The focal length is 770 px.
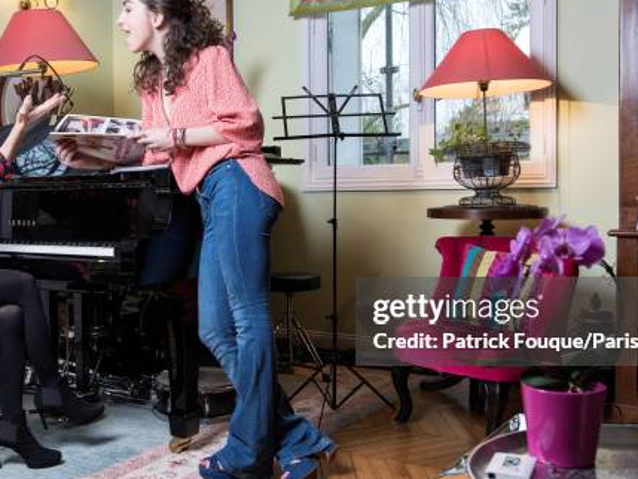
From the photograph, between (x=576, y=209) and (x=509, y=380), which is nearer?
(x=509, y=380)

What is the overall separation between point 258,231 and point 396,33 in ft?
6.90

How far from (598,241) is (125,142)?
146 cm

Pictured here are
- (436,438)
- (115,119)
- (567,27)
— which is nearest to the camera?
(115,119)

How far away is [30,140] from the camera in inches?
124

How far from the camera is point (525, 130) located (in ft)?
11.7

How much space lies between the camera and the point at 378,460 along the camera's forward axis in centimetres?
247

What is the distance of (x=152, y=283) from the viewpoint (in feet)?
7.79

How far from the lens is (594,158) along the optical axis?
3397mm

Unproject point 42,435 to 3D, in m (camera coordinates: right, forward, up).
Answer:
(-0.95, 2.62, -0.68)

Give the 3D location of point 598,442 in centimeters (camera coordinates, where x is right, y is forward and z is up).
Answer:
(47, 134, -34)

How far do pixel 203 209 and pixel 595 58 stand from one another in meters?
2.03

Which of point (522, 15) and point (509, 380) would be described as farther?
point (522, 15)

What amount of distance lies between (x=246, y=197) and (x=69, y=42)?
6.23 ft

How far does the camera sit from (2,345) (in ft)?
7.29

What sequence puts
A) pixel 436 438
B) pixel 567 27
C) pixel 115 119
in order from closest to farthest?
pixel 115 119
pixel 436 438
pixel 567 27

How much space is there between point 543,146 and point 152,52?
195 cm

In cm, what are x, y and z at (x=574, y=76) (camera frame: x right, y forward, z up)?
(112, 340, 71)

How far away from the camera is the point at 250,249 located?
6.84 ft

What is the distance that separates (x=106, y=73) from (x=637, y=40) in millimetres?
3027

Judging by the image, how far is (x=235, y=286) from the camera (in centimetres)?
210

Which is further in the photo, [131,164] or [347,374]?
[347,374]

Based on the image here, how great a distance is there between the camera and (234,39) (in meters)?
4.06
